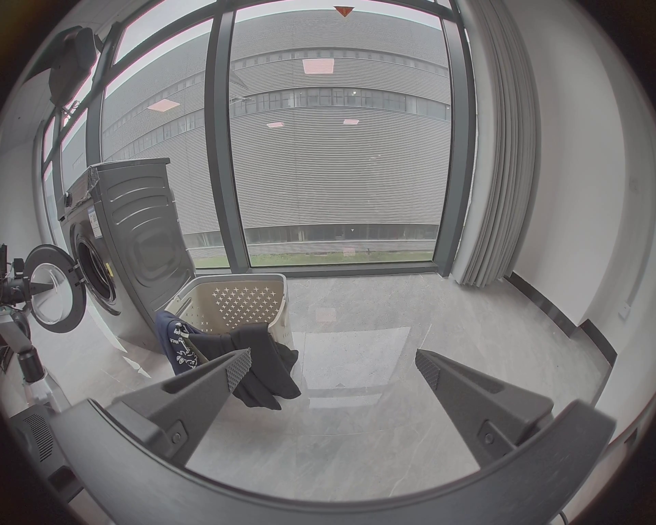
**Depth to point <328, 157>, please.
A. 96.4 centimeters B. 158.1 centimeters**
A

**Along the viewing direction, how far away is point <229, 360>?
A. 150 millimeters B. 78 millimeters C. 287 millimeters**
B

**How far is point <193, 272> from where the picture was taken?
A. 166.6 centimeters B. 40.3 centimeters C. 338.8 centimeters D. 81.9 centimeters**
D

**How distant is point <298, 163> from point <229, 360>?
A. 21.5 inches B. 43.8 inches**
B

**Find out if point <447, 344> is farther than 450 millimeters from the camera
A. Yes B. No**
A

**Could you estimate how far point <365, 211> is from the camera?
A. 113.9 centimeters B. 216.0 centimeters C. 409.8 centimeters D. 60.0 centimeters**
A

